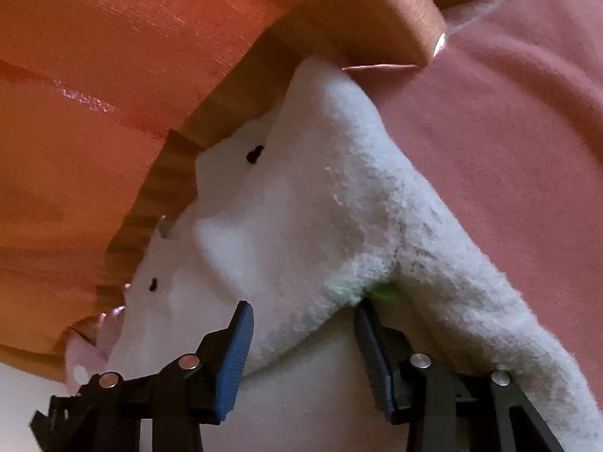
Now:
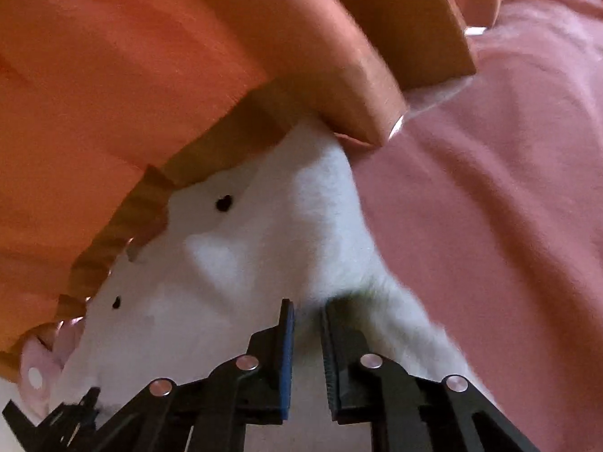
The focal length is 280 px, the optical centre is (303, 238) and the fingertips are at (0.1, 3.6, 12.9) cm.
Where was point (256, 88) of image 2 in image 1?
[273, 24]
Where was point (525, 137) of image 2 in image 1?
[585, 38]
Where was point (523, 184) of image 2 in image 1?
[599, 84]
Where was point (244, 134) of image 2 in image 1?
[271, 74]
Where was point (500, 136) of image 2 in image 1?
[558, 39]
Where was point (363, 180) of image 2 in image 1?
[415, 98]
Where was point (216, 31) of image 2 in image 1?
out of view
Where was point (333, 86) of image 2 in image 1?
[361, 3]
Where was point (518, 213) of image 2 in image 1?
out of view
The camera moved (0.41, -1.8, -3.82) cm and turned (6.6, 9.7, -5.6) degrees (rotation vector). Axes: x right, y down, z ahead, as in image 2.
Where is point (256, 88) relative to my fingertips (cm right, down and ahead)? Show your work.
Same point in image 1: (273, 24)
Lens distortion: too large to triangulate
Estimated depth ≈ 24.8 cm
Right of the camera ≈ -4.7 cm
Down from the camera ≈ -15.0 cm
From the fingertips = (right, down, depth) - fingertips = (-4.7, -15.0, 24.8) - (0.1, 3.6, 12.9) = (-4.8, -18.6, 11.9) cm
Would the fingertips close on that exact spot? no
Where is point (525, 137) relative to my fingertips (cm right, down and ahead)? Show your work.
Same point in image 1: (585, 38)
Lens distortion: too large to triangulate
Estimated depth ≈ 12.9 cm
Right of the camera ≈ 14.4 cm
Down from the camera ≈ -6.6 cm
From the fingertips = (right, down, depth) - fingertips = (14.4, -6.6, 12.9) - (0.1, 3.6, 12.9) = (14.3, -10.2, 0.0) cm
Would the fingertips close on that exact spot? no
